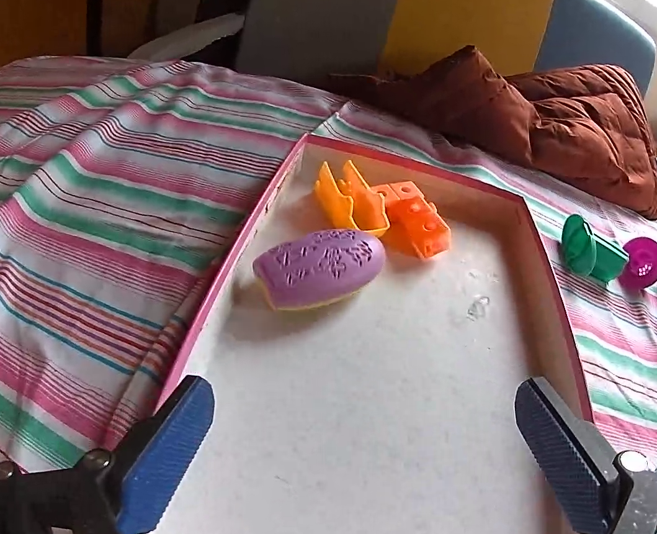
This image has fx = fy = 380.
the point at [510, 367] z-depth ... 19.8 centimeters
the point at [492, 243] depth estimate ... 27.9 centimeters
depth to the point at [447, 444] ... 16.1 centimeters
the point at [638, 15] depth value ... 77.8 centimeters
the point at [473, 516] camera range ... 13.5 centimeters
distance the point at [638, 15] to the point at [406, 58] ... 96.2 centimeters
